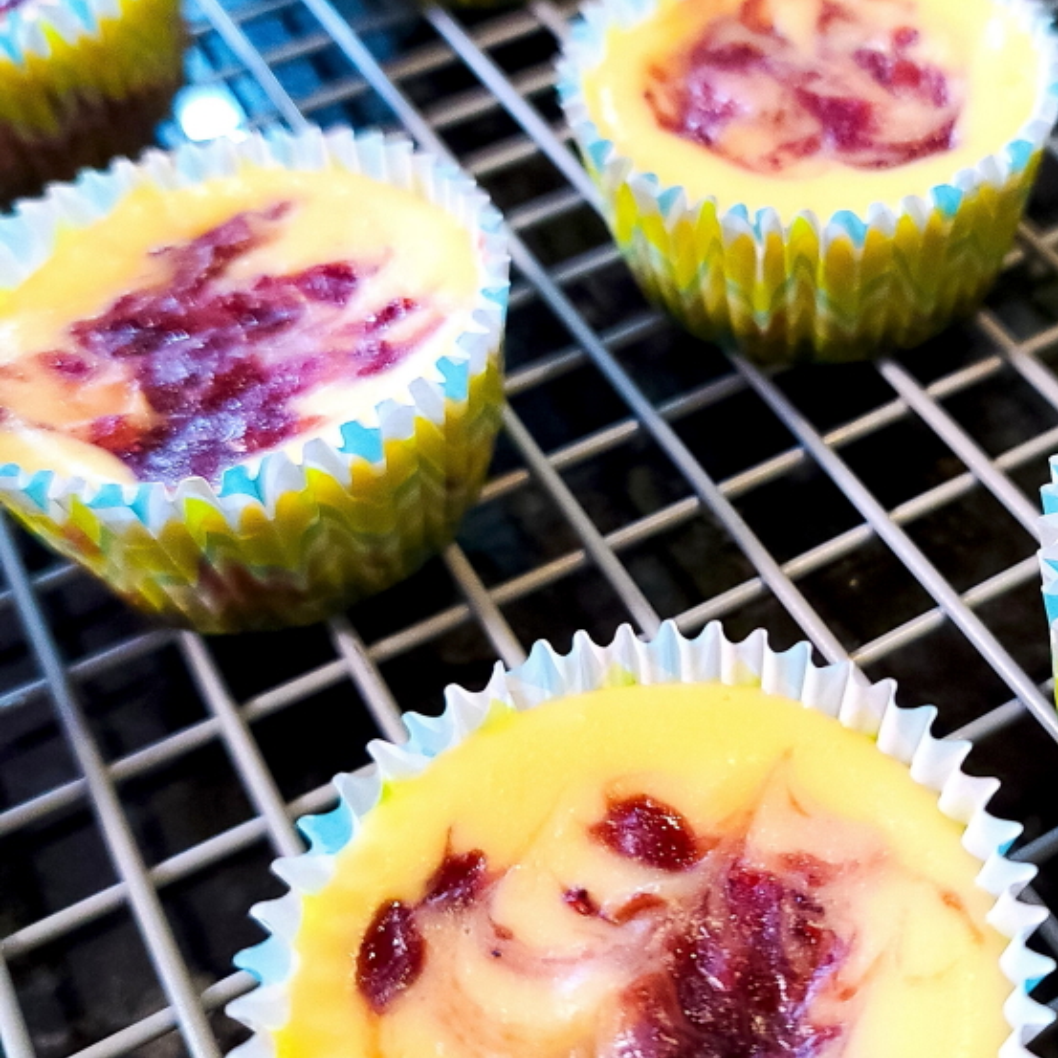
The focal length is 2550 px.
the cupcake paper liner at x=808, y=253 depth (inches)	13.0
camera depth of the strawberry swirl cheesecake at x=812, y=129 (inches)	13.6
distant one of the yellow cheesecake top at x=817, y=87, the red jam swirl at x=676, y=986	yellow cheesecake top
